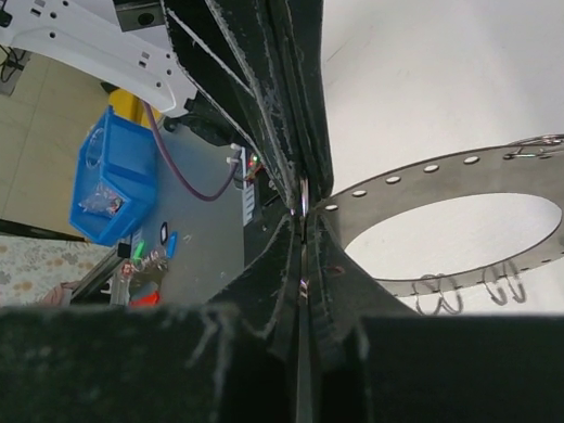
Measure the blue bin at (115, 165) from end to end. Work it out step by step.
Physical size ≈ 25.6 cm
Edge pixels: (107, 244), (125, 119)
Size in pixels = sqrt((125 - 107)^2 + (244 - 119)^2) = 126 px
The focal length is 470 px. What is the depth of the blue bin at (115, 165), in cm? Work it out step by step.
Depth = focal length * physical size / size in pixels = 470 * 25.6 / 126 = 95.5 cm
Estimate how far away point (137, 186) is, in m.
0.89
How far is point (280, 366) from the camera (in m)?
0.05
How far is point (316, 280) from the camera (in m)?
0.09
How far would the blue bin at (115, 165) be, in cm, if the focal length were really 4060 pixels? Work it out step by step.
Depth = focal length * physical size / size in pixels = 4060 * 25.6 / 126 = 824.9 cm
